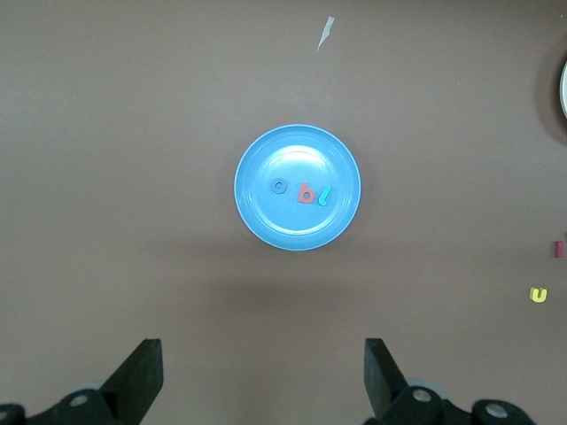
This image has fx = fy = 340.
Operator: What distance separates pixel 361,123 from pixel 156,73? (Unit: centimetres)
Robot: About 33.0 centimetres, straight-line.
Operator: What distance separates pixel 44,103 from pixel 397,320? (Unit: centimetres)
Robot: About 67.7 centimetres, straight-line.
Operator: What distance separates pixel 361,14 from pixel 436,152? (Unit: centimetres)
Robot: About 24.5 centimetres, straight-line.
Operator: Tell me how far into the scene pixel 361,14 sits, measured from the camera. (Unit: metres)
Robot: Its depth is about 0.522 metres.
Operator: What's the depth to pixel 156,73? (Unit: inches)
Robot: It's roughly 20.9 inches from the lens.
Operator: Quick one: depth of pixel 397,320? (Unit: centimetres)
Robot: 58.9 centimetres.
